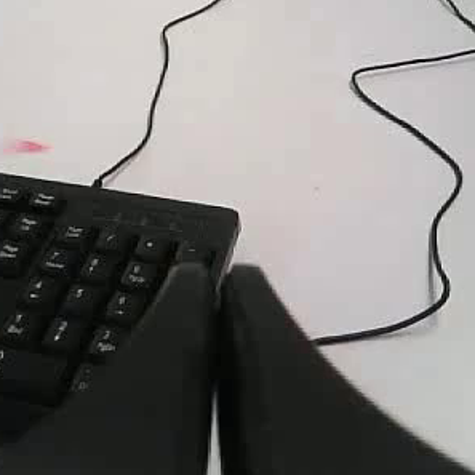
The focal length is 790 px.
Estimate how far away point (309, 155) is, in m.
0.463
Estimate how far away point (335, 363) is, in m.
0.335
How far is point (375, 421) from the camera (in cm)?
7.3
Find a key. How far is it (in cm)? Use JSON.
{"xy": [18, 373], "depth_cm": 29.5}
